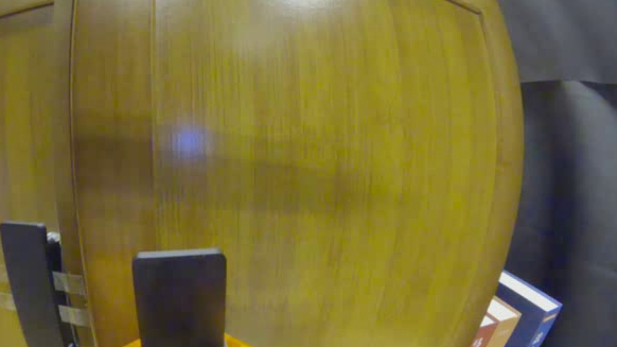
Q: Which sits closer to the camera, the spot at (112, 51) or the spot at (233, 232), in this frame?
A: The spot at (112, 51)
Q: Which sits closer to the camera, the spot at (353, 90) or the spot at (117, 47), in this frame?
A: The spot at (117, 47)
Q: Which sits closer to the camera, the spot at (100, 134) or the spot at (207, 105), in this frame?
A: The spot at (100, 134)
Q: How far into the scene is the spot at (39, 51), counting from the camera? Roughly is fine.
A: 14 cm
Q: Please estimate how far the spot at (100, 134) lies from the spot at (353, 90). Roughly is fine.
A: 14 cm
